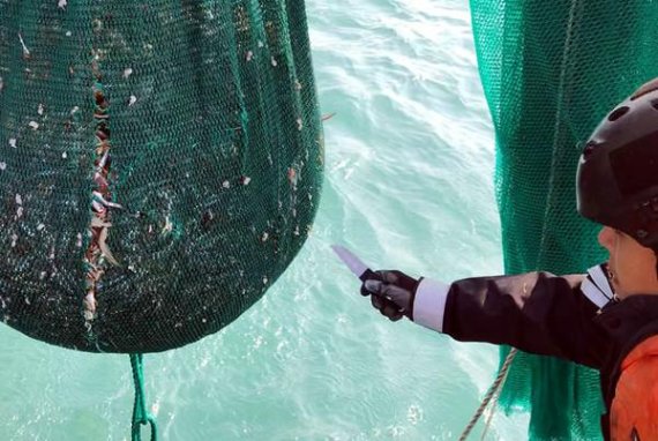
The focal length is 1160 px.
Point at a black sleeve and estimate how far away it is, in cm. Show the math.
Position in the image: (526, 315)
Opposite edges: (446, 300), (602, 329)
Size in pixels = sqrt((602 - 446)**2 + (329 - 300)**2) = 159 px
Actual size ~ 32.0 cm
Depth = focal length * actual size / size in pixels = 1160 * 32.0 / 159 = 233.5 cm
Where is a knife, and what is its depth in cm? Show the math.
Position in the image: (354, 264)
Opposite edges: (331, 245), (380, 279)
Size in pixels = sqrt((380 - 331)**2 + (279 - 245)**2) = 60 px
Actual size ~ 11.9 cm
Depth = focal length * actual size / size in pixels = 1160 * 11.9 / 60 = 230.1 cm
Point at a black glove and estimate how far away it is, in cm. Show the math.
Position in the image: (391, 293)
Opposite edges: (367, 278), (412, 307)
Size in pixels = sqrt((412 - 367)**2 + (307 - 278)**2) = 54 px
Actual size ~ 10.8 cm
Depth = focal length * actual size / size in pixels = 1160 * 10.8 / 54 = 232.0 cm
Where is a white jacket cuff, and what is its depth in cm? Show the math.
Position in the image: (431, 304)
Opposite edges: (430, 328), (432, 281)
Size in pixels = sqrt((432 - 430)**2 + (328 - 281)**2) = 47 px
Actual size ~ 9.6 cm
Depth = focal length * actual size / size in pixels = 1160 * 9.6 / 47 = 236.9 cm
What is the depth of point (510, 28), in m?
2.498
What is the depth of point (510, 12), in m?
2.491
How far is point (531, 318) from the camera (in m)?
2.323
